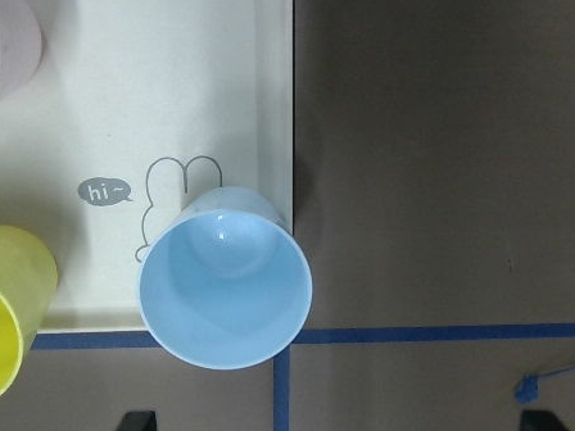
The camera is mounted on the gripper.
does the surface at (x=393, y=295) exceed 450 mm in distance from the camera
No.

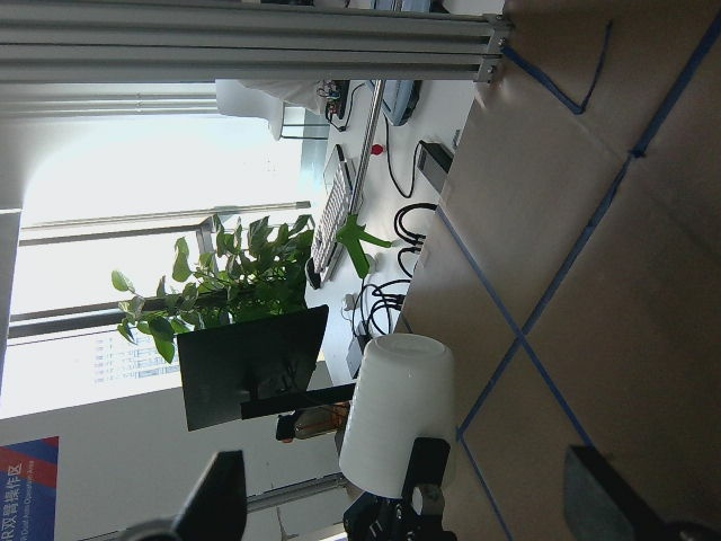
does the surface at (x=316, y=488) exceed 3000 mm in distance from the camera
No.

